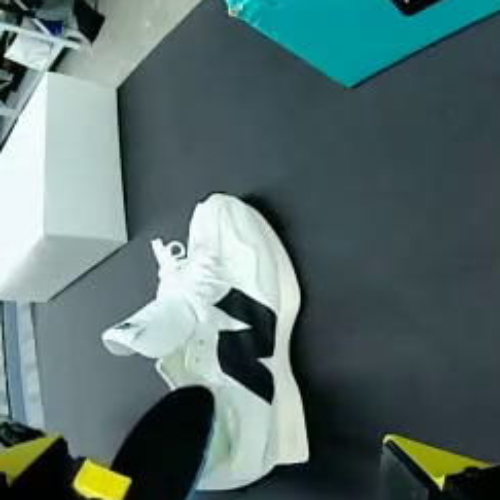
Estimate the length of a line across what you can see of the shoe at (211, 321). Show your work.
Physical size ~ 25.7 cm
Edges: (158, 241), (304, 460)
Size in the image = sqrt((304 - 158)**2 + (460 - 241)**2) = 263 px
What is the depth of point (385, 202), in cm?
34.8
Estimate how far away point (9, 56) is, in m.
2.860
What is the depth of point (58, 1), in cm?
263.1
